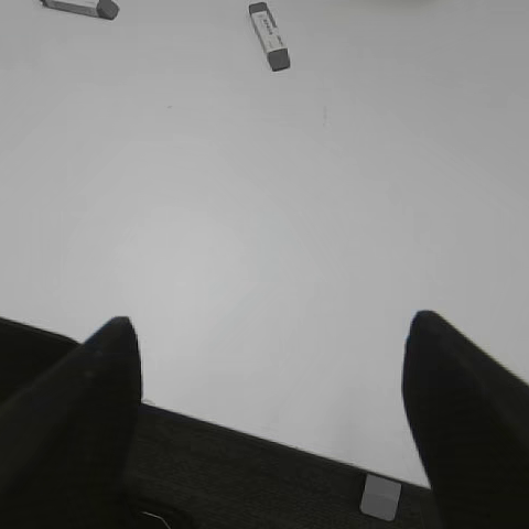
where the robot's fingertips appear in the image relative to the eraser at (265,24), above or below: Below.
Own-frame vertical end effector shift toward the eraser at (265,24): Up.
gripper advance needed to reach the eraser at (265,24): 36.7 cm.
